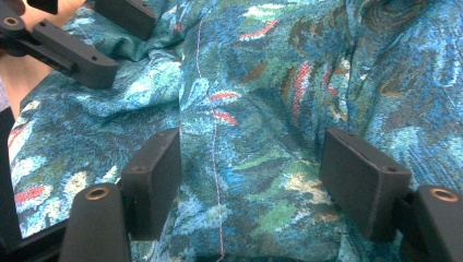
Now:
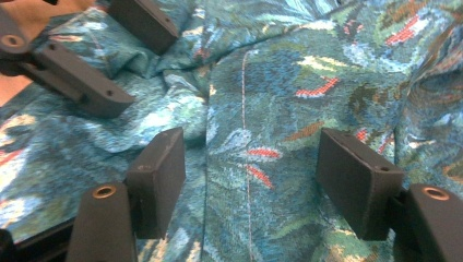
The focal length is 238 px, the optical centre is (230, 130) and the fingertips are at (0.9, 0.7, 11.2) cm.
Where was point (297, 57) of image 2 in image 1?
[242, 10]
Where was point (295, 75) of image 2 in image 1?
[240, 25]
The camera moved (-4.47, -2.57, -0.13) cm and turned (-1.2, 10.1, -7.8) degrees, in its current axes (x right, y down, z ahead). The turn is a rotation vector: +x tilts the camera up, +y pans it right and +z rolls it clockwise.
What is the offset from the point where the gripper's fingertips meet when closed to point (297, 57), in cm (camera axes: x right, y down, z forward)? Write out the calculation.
In image 1: (242, 10)
Lens distortion: small
With the camera's turn undone = (242, 10) rotated by (1.2, -10.1, 7.8) degrees = (217, 4)
Parallax in x = 217 − 297 = -80 px
Pixels from centre = 217 − 230 = -13 px
Depth = (focal length × move right − pixels from centre × move ahead) / parallax = (238 × (-4.47) − (-13) × (-0.13)) / (-80) = (-1063.86 − 1.69) / (-80) = -1065.55 / (-80) = 13.3 cm
Right of the camera = (x − centre x) × depth / focal length = (297 − 230) × 13.3 / 238 = 3.7 cm
Down from the camera = (y − centre y) × depth / focal length = (57 − 130) × 13.3 / 238 = -4.1 cm
Offset = (right, down, depth) − fingertips = (3.7, -4.1, 13.3) − (0.9, 0.7, 11.2) = (2.8, -4.8, 2.1) cm
Between the fingers? no
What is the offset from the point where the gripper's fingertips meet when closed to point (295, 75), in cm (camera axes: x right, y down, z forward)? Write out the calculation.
In image 1: (240, 25)
Lens distortion: small
With the camera's turn undone = (240, 25) rotated by (1.2, -10.1, 7.8) degrees = (213, 18)
Parallax in x = 213 − 295 = -82 px
Pixels from centre = 213 − 230 = -17 px
Depth = (focal length × move right − pixels from centre × move ahead) / parallax = (238 × (-4.47) − (-17) × (-0.13)) / (-82) = (-1063.86 − 2.21) / (-82) = -1066.07 / (-82) = 13.0 cm
Right of the camera = (x − centre x) × depth / focal length = (295 − 230) × 13.0 / 238 = 3.6 cm
Down from the camera = (y − centre y) × depth / focal length = (75 − 130) × 13.0 / 238 = -3.0 cm
Offset = (right, down, depth) − fingertips = (3.6, -3.0, 13.0) − (0.9, 0.7, 11.2) = (2.7, -3.7, 1.8) cm
Between the fingers? no
